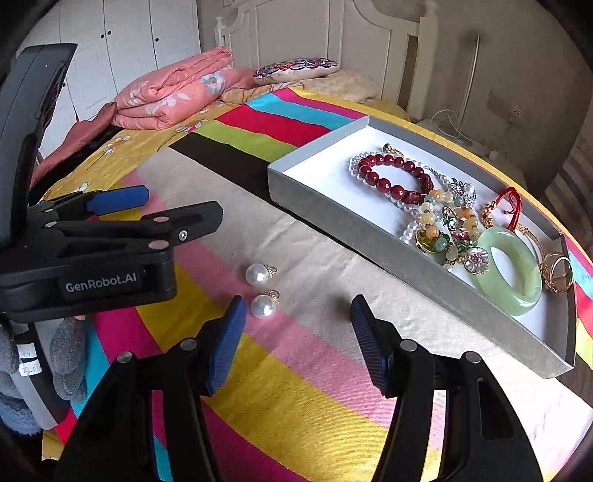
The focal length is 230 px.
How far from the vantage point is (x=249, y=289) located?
0.444 feet

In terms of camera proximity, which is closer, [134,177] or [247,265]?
[247,265]

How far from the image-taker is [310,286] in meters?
0.137

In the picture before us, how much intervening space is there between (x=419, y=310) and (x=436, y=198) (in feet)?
0.311

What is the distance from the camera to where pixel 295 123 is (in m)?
0.288

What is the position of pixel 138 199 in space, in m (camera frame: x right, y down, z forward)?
(-0.139, -0.039, 0.161)

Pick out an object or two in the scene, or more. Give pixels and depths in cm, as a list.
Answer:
- grey tray (371, 241): 13.4 cm
- striped blanket (297, 371): 10.6 cm

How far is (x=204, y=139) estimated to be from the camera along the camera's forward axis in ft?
0.877

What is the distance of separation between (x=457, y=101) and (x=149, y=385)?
110.8 cm

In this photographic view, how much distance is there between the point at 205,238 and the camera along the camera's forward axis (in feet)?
0.528

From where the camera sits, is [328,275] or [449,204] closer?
[328,275]

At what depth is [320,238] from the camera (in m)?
0.159

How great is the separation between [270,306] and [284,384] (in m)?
0.043

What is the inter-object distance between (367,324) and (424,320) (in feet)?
0.190

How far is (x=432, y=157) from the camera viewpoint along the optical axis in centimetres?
21.5

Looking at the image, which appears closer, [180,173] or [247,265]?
[247,265]

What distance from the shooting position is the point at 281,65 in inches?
27.89

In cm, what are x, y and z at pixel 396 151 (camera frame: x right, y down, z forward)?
(11.0, -10.6, 22.6)
